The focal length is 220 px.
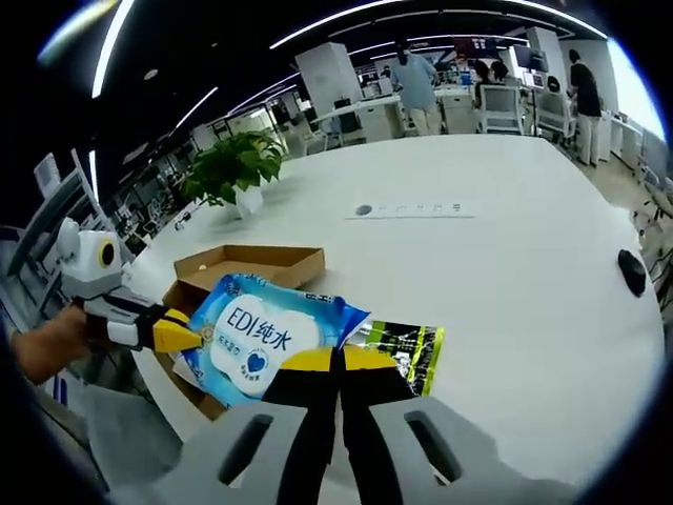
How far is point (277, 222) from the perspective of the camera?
61.5 centimetres

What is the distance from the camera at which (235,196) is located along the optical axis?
0.594m

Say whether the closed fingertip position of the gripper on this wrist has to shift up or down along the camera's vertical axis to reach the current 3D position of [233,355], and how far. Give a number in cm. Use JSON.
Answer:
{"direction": "down", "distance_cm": 2.5}

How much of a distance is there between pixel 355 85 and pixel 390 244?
582.3 centimetres

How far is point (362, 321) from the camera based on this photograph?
128mm

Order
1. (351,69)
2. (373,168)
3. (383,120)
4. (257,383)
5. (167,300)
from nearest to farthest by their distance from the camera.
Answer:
(257,383)
(167,300)
(373,168)
(383,120)
(351,69)

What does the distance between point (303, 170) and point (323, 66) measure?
511.7cm

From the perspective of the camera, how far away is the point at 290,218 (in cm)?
60.6

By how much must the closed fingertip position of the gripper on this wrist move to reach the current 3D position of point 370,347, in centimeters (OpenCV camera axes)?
(3.0, 7.0, 13.0)

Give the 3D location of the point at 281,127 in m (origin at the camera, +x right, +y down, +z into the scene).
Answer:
(-1.483, -3.154, 5.078)

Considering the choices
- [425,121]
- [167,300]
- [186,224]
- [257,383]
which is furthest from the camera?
[425,121]

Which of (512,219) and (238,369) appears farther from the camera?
(512,219)

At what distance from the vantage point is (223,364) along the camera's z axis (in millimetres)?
139

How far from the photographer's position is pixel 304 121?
494.6 centimetres

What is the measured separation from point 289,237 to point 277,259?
11.2cm

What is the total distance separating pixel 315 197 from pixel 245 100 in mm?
6739

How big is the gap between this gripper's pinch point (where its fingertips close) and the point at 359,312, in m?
0.016

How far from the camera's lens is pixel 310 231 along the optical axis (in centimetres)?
51.5

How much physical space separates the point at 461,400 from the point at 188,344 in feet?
0.908

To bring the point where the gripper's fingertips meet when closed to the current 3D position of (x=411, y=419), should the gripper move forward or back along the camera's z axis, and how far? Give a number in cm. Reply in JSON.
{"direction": "back", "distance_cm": 7.7}

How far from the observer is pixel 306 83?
4433mm

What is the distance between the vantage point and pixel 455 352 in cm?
21.4

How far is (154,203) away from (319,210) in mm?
6127

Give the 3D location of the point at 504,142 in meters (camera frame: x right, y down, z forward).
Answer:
(0.622, -0.395, 0.585)

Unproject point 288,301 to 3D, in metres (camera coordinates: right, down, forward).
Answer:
(-0.037, 0.040, 0.159)

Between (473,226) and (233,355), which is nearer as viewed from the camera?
(233,355)

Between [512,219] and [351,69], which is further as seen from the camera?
[351,69]
